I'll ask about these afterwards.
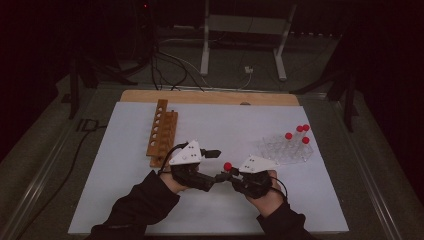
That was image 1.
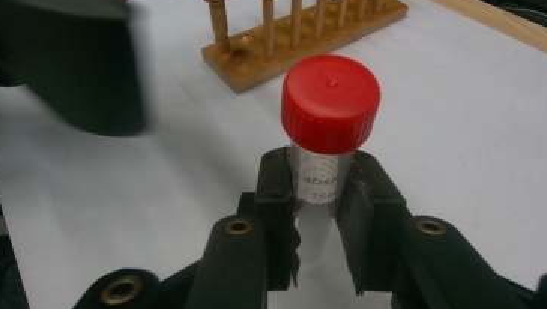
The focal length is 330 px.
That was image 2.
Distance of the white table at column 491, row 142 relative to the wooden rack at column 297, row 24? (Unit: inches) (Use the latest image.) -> That's roughly 7.9 inches.
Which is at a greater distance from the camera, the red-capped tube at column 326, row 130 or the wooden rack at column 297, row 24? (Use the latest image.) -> The wooden rack lies farther out.
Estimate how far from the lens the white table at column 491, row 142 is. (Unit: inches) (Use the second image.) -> Roughly 10.4 inches.
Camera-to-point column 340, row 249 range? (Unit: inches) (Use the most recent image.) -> About 8.3 inches.
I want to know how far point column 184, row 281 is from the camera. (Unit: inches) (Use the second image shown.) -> Roughly 2.6 inches from the viewpoint.
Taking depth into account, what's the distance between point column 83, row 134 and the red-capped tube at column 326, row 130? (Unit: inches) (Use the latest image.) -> Best guess: 10.9 inches.
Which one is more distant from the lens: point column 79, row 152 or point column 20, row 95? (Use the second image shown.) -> Looks like point column 20, row 95.
